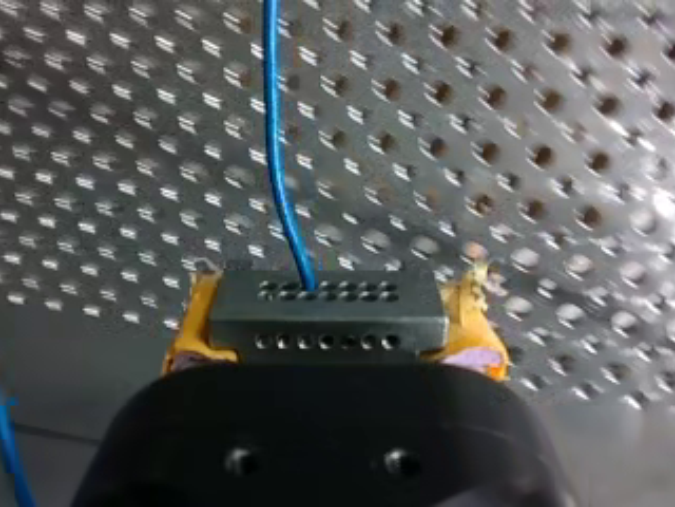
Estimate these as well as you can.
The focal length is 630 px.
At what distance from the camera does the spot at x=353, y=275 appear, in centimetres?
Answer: About 12.6 cm.
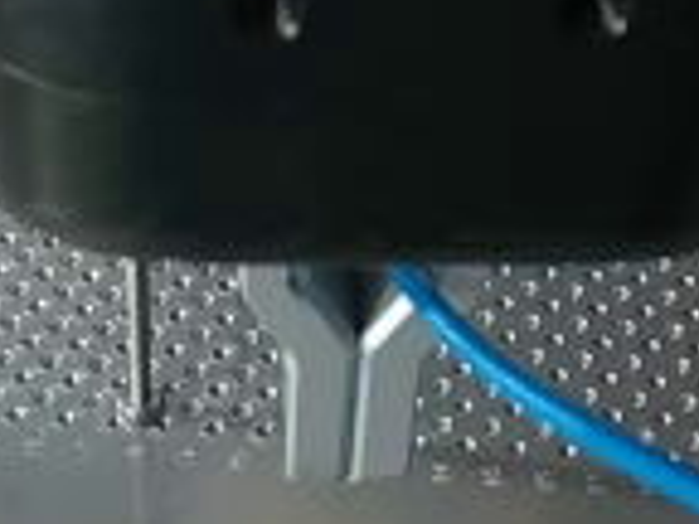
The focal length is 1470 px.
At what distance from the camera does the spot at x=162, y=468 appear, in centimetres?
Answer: About 56.5 cm.
